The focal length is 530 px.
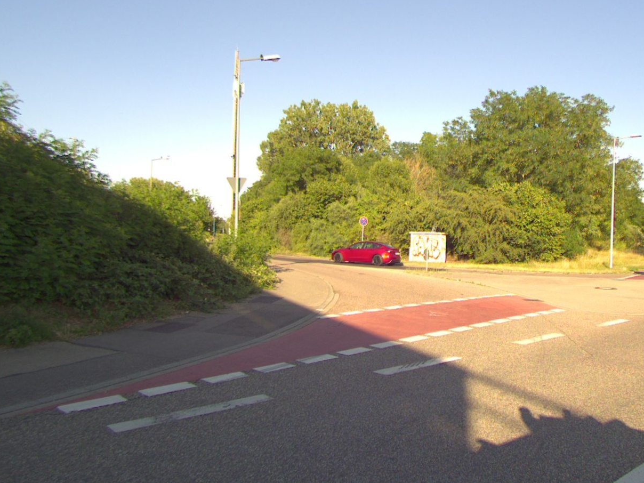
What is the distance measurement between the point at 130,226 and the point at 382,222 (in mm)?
30181

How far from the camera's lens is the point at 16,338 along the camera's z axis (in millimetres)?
7431

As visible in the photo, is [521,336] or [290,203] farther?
[290,203]

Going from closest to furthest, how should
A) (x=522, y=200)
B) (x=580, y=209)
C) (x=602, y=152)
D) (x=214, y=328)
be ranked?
(x=214, y=328) < (x=522, y=200) < (x=580, y=209) < (x=602, y=152)

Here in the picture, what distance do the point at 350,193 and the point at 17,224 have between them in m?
37.9

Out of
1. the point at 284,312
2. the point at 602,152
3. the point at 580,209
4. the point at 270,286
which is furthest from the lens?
the point at 602,152

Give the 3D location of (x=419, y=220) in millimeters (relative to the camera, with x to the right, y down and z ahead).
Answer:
(7197, -1472, 38433)

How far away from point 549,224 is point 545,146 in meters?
7.96

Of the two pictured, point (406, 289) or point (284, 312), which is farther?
point (406, 289)

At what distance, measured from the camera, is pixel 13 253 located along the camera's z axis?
9.15 meters

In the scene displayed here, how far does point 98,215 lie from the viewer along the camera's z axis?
10.5 m

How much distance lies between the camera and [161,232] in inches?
516

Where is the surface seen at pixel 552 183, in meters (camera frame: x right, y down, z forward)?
(18.98, -4.64, 41.99)

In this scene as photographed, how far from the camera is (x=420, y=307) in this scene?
39.8ft

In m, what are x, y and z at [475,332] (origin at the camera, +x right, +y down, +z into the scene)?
(2.66, 1.51, 8.92)

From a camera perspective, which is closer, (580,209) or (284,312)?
(284,312)

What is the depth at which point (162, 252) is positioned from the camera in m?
11.7

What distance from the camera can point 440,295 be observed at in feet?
47.7

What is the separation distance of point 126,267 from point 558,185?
38.8 m

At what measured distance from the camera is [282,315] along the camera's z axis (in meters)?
10.7

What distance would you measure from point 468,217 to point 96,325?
99.3 ft

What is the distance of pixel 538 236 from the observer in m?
34.4

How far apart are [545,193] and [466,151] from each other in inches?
491
